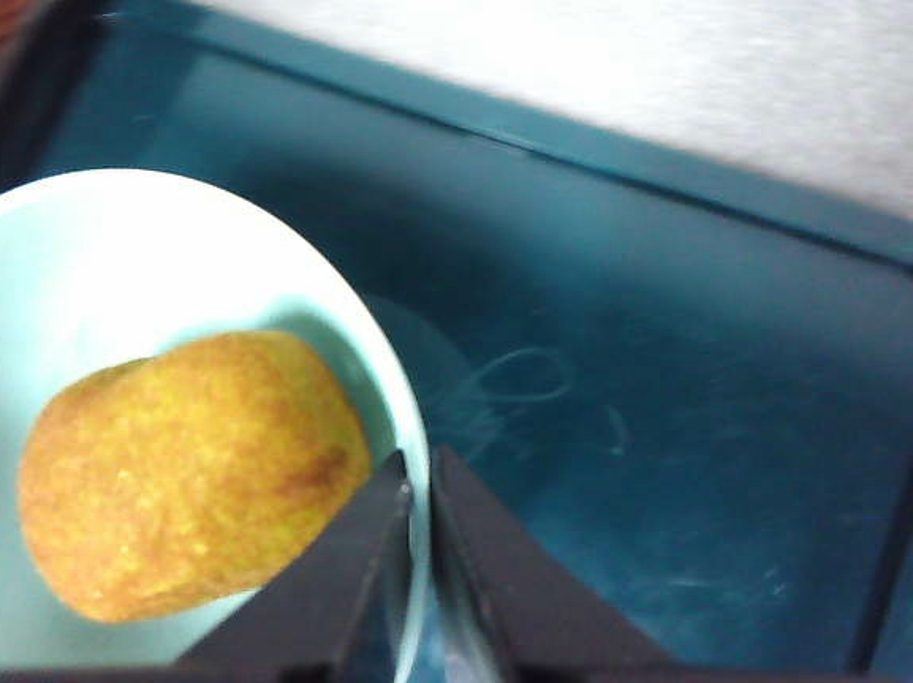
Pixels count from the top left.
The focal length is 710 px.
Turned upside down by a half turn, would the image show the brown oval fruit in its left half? No
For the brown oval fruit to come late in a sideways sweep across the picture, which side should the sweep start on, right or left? Right
